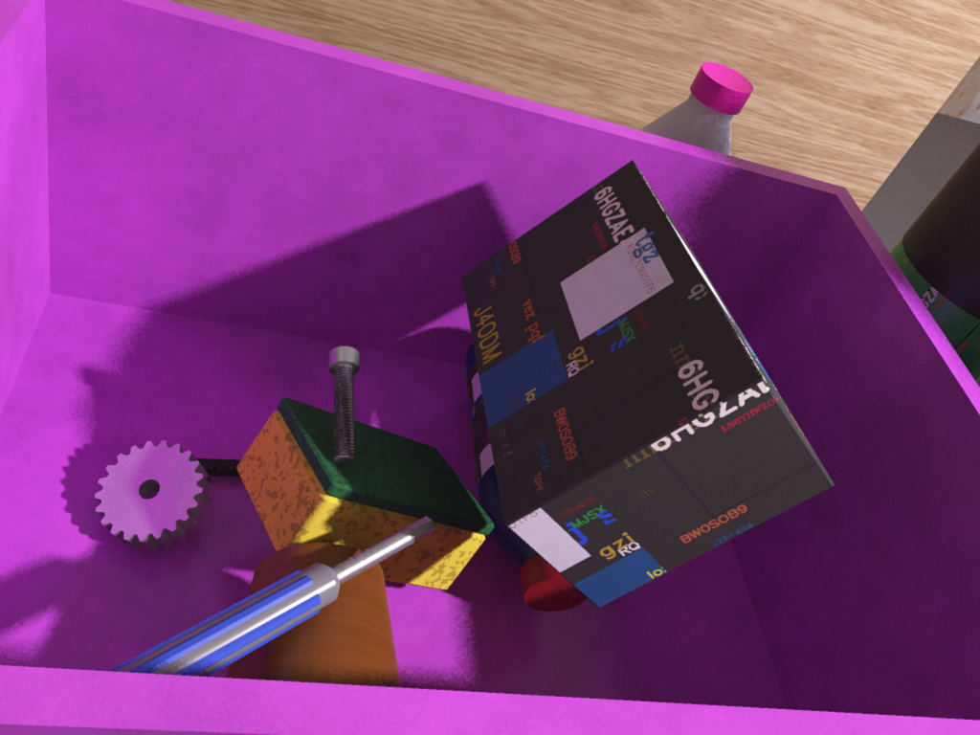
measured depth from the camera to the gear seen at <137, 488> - 36.1 cm.
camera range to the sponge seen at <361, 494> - 32.1 cm.
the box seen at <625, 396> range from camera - 28.9 cm.
